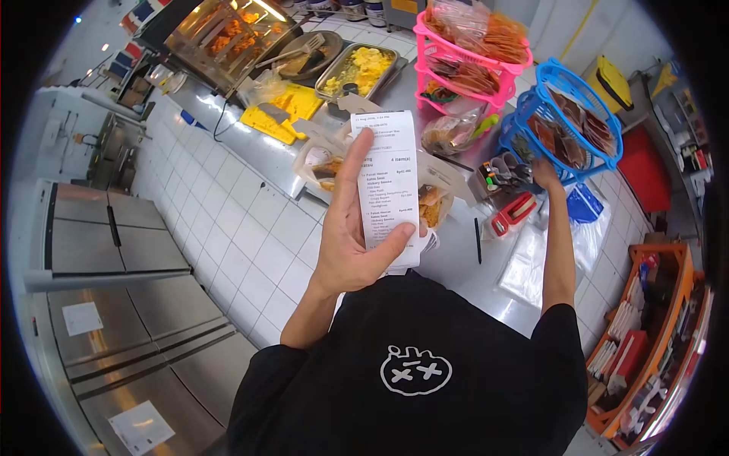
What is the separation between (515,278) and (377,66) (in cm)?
84.3

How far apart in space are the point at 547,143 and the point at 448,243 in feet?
1.361

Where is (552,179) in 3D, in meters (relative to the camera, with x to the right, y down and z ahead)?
(0.456, -0.130, 0.413)

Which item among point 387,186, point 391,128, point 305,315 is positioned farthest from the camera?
point 305,315

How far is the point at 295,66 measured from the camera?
2.425 feet

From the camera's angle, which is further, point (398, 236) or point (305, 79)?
point (305, 79)

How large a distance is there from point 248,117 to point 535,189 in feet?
3.814

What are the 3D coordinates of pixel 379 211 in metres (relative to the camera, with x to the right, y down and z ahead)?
(0.016, -0.021, 0.224)

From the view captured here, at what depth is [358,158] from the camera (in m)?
0.193

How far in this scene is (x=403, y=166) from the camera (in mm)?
204

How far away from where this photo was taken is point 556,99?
0.324m

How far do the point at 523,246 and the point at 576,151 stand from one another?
1.124 feet

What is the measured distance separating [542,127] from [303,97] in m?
0.833

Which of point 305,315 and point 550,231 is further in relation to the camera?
point 550,231

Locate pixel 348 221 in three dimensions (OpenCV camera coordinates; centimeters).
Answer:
(-1.3, -1.1, 20.8)

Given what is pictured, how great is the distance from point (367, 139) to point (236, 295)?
6.652 feet

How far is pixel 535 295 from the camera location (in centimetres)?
57.5

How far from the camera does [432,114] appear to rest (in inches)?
28.04

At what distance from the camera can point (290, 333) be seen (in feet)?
1.159

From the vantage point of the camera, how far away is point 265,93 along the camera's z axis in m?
0.785

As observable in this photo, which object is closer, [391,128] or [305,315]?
[391,128]

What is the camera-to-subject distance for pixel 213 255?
1.845m

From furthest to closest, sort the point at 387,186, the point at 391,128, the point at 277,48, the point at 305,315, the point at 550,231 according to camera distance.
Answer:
1. the point at 277,48
2. the point at 550,231
3. the point at 305,315
4. the point at 387,186
5. the point at 391,128
